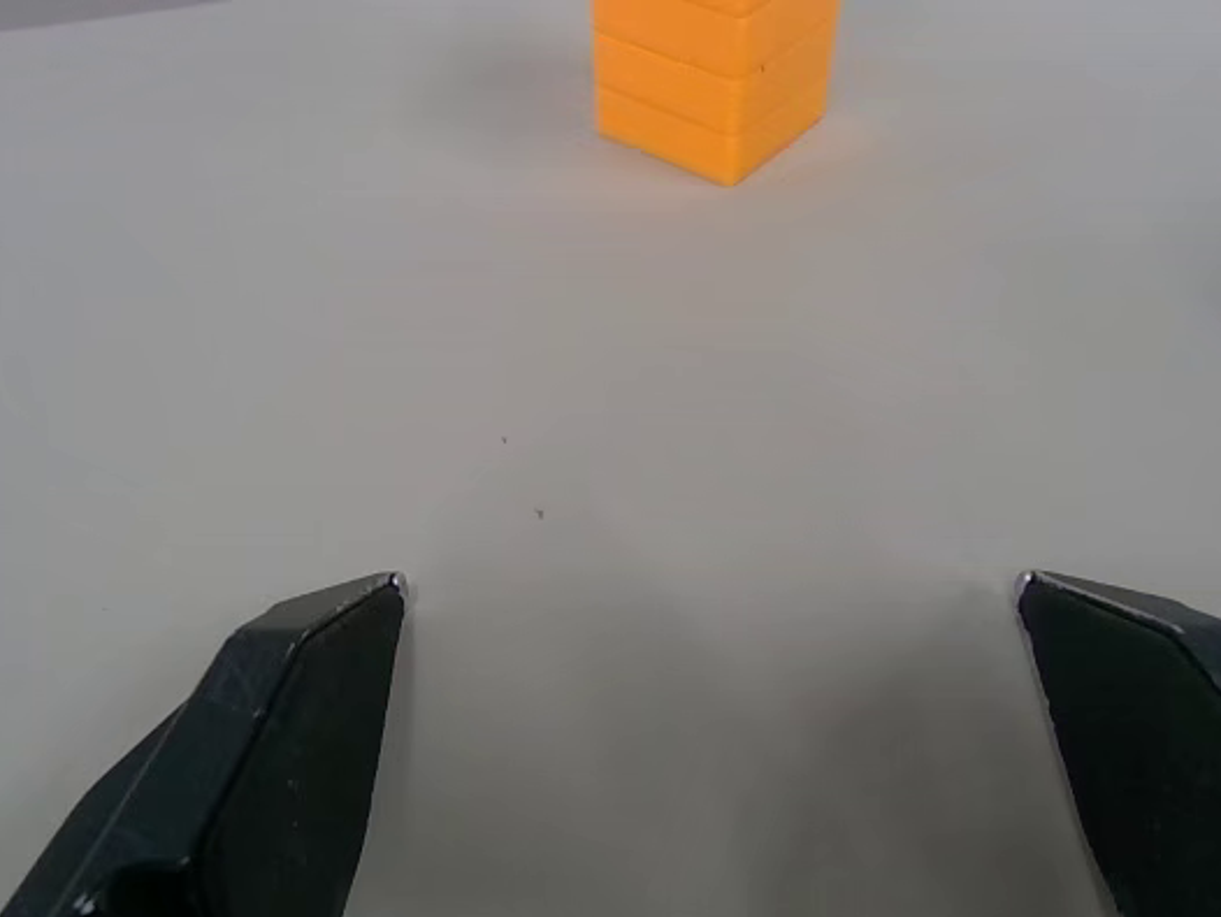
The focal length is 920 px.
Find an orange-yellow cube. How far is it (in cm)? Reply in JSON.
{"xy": [718, 84], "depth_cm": 15.1}
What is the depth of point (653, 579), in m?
0.107
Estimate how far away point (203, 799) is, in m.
0.061
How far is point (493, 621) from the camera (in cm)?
10.5
